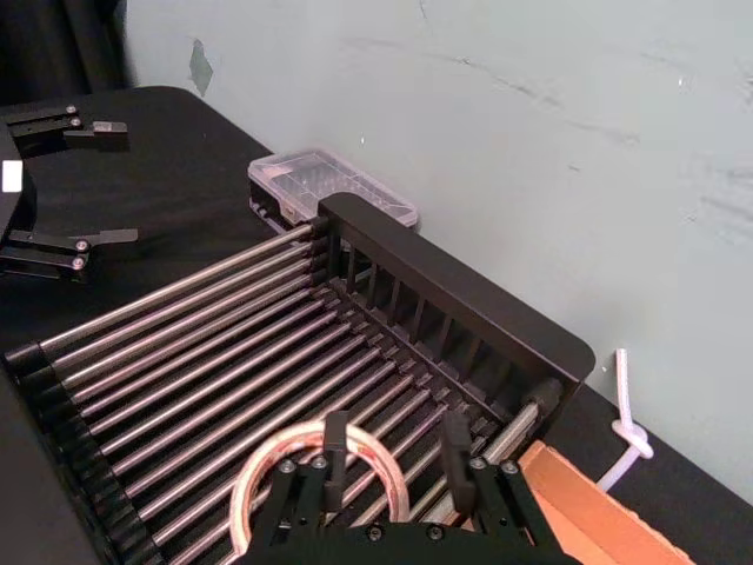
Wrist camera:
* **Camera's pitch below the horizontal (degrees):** 41
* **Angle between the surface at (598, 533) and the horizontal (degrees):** 85
